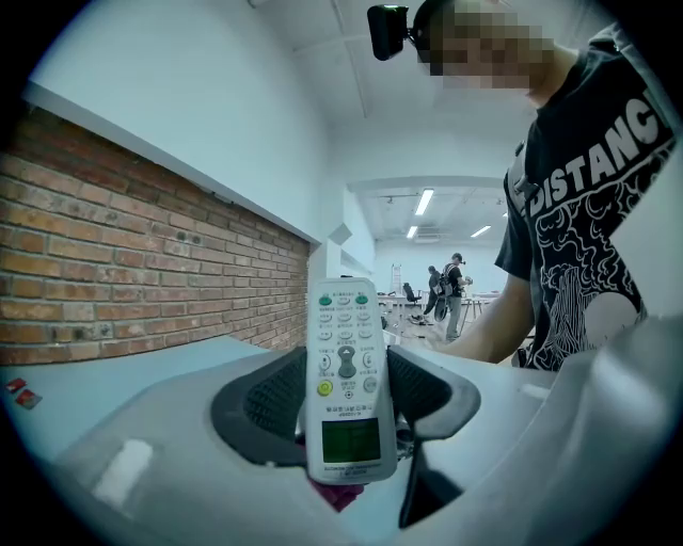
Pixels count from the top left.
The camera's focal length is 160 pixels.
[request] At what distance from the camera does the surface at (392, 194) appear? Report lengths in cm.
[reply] Looks like 327.9 centimetres.
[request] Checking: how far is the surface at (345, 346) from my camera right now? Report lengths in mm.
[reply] Approximately 85 millimetres.
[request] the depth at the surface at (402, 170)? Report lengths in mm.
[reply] Around 1461 millimetres.
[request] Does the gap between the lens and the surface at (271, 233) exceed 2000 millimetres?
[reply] no
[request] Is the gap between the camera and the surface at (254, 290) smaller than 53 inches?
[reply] yes
